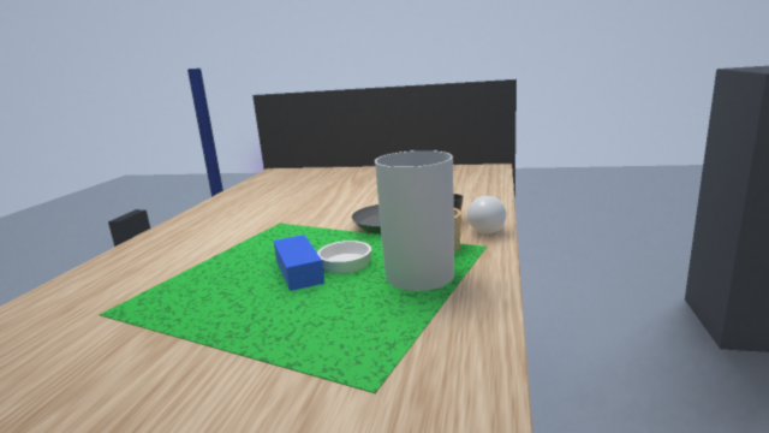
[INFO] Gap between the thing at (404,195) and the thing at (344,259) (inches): 1.4
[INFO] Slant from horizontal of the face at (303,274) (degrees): 90
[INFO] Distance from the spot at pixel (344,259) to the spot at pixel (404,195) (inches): 8.1
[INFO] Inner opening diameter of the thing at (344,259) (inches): 3.0
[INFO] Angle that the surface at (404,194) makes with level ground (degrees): 90
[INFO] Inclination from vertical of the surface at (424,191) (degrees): 0
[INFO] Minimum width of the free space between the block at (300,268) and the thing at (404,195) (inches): 3.4
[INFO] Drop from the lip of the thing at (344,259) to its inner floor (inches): 0.8
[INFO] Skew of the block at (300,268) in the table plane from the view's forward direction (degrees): 20
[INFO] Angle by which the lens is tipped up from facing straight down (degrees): 72
